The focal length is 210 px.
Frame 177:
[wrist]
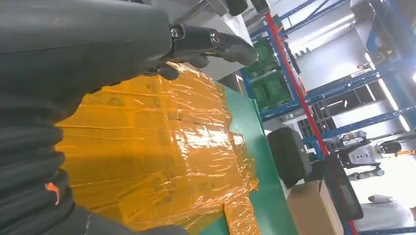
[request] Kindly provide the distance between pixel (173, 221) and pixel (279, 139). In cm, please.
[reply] around 64 centimetres
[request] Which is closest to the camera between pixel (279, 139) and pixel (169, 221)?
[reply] pixel (169, 221)
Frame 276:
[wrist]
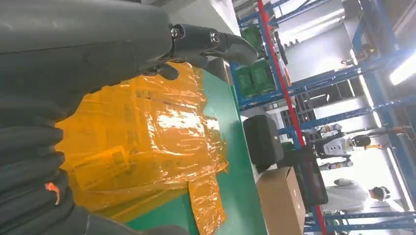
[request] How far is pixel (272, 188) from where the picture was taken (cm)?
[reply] around 77 centimetres
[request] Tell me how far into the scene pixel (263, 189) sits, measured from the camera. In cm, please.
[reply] around 78 centimetres
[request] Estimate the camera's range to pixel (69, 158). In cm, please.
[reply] around 23 centimetres
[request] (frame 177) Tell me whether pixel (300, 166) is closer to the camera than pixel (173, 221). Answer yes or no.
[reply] no
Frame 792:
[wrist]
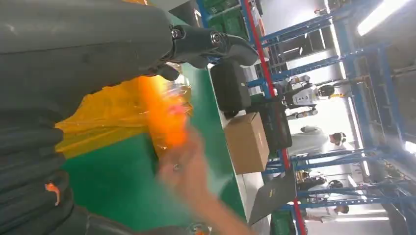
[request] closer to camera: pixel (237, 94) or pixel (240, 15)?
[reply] pixel (237, 94)
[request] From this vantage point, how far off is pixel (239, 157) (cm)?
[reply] around 83 centimetres
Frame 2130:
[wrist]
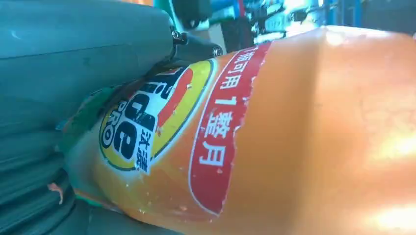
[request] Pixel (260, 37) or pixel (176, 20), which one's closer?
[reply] pixel (176, 20)
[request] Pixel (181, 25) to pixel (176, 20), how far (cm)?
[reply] around 5 centimetres
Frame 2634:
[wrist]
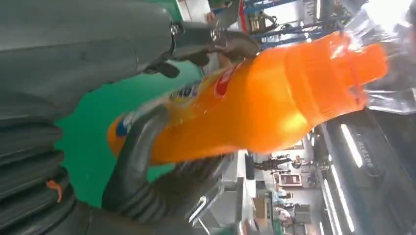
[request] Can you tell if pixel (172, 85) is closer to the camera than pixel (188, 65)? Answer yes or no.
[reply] yes
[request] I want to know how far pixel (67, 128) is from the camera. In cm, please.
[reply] around 31 centimetres
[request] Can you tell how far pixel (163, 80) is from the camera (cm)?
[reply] around 61 centimetres
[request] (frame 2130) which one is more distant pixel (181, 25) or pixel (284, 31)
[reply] pixel (284, 31)
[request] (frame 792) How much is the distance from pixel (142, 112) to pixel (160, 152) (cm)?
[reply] around 9 centimetres
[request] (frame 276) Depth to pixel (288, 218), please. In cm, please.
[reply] around 73 centimetres
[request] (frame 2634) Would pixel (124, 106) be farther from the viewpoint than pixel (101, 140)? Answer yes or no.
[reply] yes
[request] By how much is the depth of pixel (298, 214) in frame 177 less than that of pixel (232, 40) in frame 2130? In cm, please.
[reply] 98 centimetres
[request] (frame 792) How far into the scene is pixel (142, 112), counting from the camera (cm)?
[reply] around 40 centimetres
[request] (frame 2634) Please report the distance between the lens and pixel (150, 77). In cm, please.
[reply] around 55 centimetres
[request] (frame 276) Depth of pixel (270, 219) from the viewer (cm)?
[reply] around 76 centimetres
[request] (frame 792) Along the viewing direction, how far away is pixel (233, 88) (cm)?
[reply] around 85 centimetres
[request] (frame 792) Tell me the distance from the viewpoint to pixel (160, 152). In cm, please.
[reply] around 42 centimetres
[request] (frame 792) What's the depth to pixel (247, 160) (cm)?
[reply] around 82 centimetres
